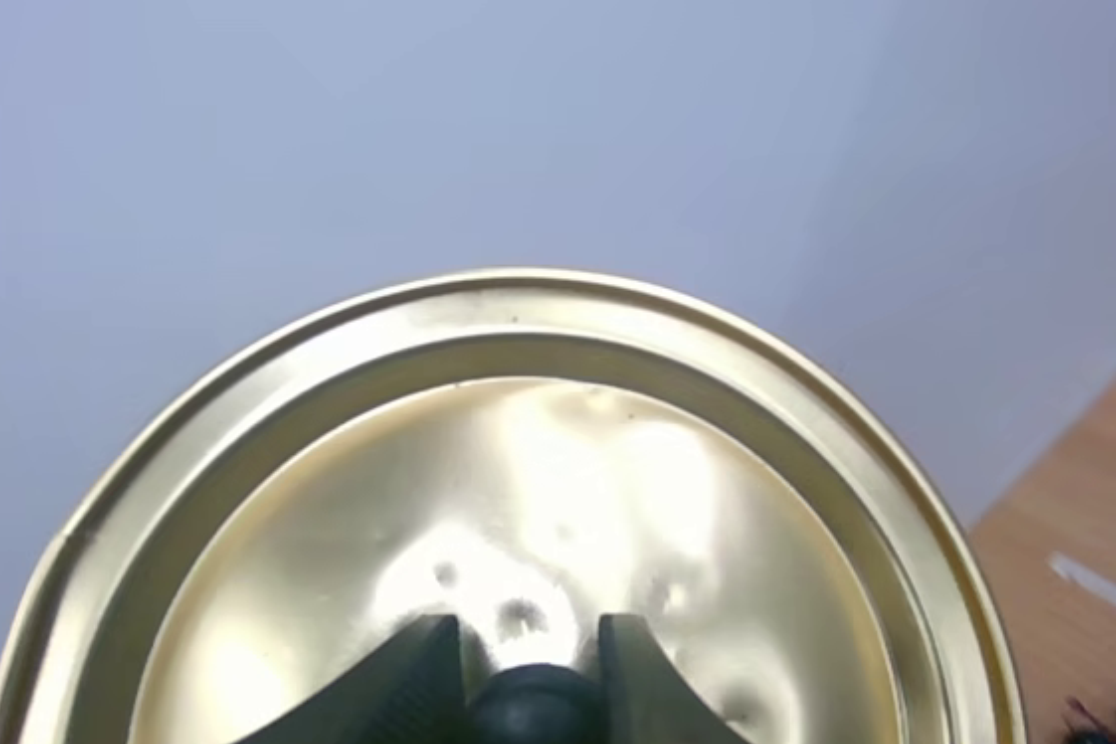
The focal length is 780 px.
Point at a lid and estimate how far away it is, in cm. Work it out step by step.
Pixel: (561, 436)
Opposite edges: (62, 533), (997, 620)
Size in the image = √((997 - 62)² + (620 - 533)²) = 939 px
True size ≈ 16.1 cm
Distance from the camera = focal length · true size / size in the image = 780 · 16.1 / 939 = 13.4 cm
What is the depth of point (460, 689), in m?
0.130
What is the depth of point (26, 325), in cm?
22.2
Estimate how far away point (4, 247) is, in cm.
21.2
